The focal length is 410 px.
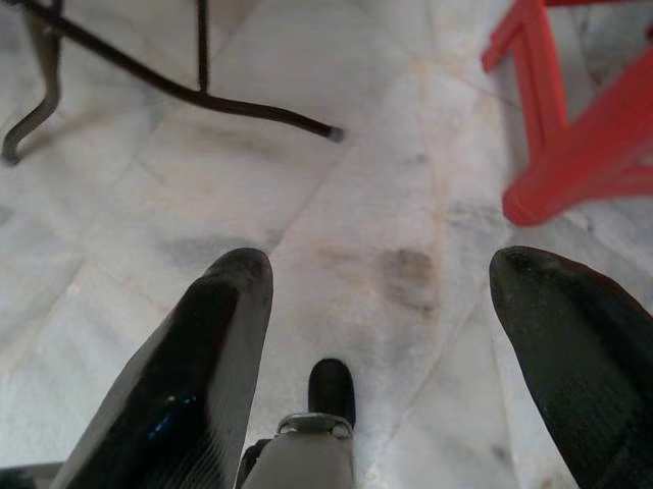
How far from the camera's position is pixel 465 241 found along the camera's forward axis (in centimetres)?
67.9

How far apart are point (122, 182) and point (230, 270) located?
0.78 m

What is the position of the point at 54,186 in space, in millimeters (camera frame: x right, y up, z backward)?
(-513, 106, -770)

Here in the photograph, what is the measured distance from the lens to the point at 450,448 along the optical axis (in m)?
0.62

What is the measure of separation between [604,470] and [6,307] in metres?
0.90

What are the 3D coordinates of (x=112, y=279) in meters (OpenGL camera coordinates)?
(-0.372, -0.063, -0.712)

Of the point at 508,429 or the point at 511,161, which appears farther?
the point at 511,161

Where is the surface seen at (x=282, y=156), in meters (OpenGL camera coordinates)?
(-0.081, 0.156, -0.739)

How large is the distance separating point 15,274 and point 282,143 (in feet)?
1.74

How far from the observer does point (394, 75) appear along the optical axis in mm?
765

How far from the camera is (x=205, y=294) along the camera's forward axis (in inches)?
2.79

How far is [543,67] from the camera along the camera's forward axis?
1.830 ft

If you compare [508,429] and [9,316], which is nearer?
[508,429]

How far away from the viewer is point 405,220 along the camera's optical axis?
69.3 centimetres

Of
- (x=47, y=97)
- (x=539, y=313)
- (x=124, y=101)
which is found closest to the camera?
(x=539, y=313)

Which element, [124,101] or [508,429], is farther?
[124,101]

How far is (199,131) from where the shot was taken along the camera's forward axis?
30.28 inches

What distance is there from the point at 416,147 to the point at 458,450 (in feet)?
1.62

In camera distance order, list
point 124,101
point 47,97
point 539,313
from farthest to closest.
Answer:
point 124,101
point 47,97
point 539,313

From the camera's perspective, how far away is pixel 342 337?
65.9 centimetres

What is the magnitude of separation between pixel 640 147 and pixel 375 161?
384 mm

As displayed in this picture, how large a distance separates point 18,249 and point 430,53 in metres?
0.84

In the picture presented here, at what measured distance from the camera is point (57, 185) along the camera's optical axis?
771 millimetres
